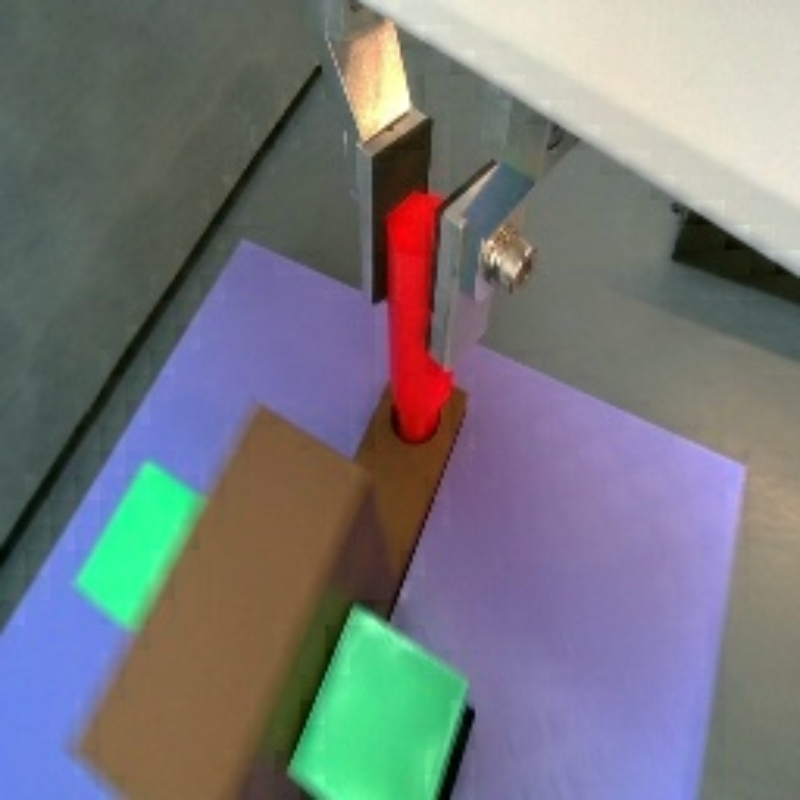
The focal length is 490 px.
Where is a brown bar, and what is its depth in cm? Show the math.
Pixel: (226, 670)
Opposite edges: (166, 588), (323, 671)
Size in the image = sqrt((323 - 166)^2 + (671 - 588)^2) = 178 px
Real size ≈ 3.6 cm
Distance from the camera = focal length * real size / size in the image = 490 * 3.6 / 178 = 9.9 cm
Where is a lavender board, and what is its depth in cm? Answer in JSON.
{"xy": [573, 560], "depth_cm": 16.8}
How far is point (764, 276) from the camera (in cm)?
25.6
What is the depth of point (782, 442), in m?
0.229
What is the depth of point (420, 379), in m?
0.162
